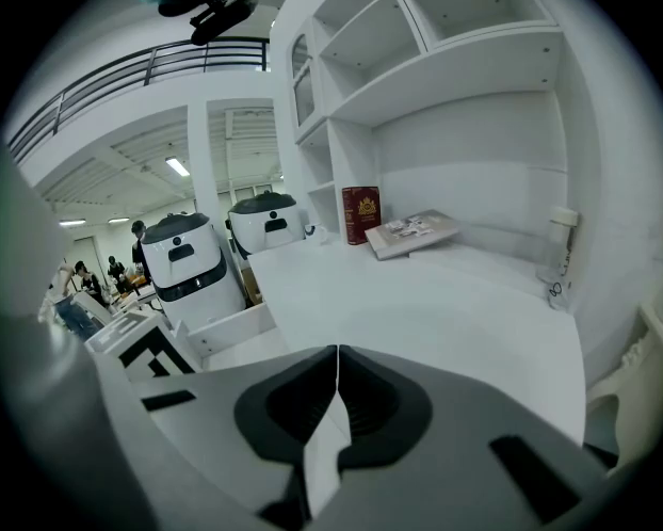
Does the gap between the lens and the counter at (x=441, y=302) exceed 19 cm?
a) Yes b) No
a) Yes

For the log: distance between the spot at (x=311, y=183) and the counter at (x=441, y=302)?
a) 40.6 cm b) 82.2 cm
b) 82.2 cm

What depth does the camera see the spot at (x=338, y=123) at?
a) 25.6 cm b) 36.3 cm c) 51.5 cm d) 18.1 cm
c) 51.5 cm

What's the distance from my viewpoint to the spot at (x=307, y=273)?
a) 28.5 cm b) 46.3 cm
b) 46.3 cm

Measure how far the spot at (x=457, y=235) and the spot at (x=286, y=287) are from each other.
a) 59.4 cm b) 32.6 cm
a) 59.4 cm

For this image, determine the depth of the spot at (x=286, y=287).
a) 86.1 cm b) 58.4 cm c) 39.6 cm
c) 39.6 cm

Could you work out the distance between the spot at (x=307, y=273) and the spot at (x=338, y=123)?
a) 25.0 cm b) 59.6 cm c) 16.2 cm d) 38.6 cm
b) 59.6 cm

